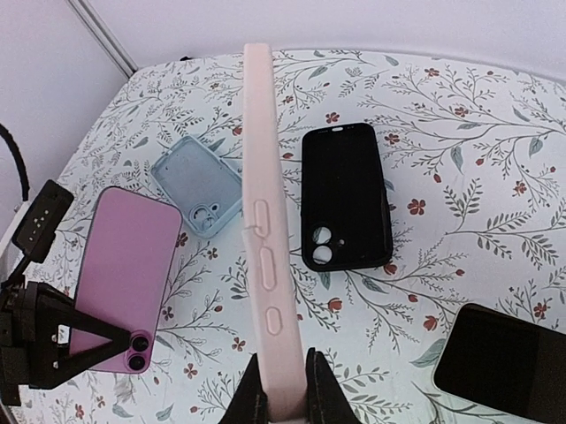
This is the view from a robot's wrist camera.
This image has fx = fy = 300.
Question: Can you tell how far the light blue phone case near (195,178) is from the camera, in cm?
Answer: 33.9 centimeters.

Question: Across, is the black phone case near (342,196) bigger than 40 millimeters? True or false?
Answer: True.

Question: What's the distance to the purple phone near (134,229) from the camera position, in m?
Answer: 0.202 meters.

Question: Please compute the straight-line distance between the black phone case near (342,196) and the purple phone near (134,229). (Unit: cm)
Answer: 17.6 centimeters.

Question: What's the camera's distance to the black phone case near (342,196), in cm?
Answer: 26.8 centimeters.

